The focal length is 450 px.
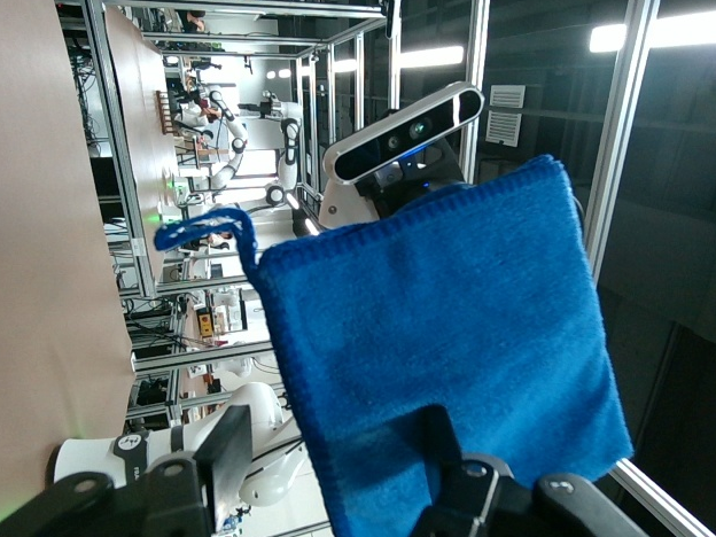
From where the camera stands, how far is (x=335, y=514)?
139 millimetres

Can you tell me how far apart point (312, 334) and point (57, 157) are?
3.610ft

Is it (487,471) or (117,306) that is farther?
(117,306)

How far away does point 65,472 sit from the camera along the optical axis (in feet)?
2.41

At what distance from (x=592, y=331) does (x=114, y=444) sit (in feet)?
2.82

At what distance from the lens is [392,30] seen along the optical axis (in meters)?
1.49

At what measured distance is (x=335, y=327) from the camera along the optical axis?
13.6 centimetres

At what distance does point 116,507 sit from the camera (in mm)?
106

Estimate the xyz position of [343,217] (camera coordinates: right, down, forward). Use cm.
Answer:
(-1.1, -4.0, 35.0)

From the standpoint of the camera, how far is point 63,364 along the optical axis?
855mm

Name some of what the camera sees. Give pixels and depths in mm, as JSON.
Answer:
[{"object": "towel", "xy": [453, 339], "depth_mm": 148}]

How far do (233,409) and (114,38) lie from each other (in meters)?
2.25

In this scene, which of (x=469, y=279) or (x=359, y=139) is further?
(x=359, y=139)

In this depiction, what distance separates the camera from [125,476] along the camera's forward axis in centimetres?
75.6

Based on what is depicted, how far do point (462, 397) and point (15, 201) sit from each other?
34.23 inches

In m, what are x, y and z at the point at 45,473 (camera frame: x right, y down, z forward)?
(-0.509, 0.333, 0.721)

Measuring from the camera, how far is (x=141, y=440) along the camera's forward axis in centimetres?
79.5
